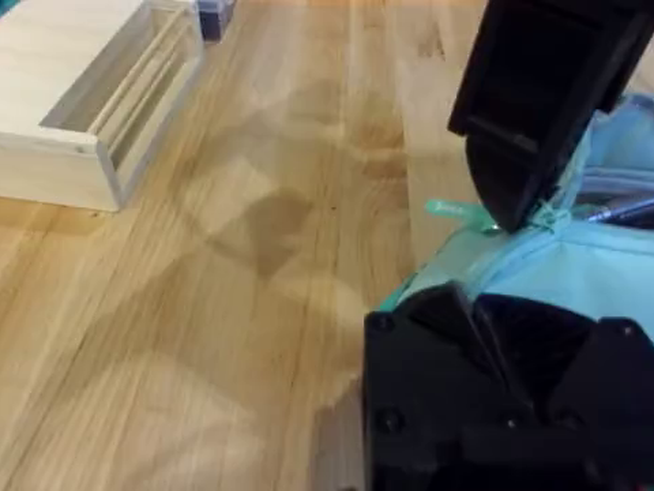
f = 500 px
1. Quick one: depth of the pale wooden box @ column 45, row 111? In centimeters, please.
It's 28.4 cm away.
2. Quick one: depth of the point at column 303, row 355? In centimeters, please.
It's 25.6 cm away.
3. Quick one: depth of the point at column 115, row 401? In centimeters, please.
It's 23.5 cm away.
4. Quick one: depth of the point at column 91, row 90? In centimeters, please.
It's 31.7 cm away.
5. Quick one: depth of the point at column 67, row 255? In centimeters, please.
It's 28.7 cm away.
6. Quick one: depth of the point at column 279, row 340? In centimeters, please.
It's 26.1 cm away.
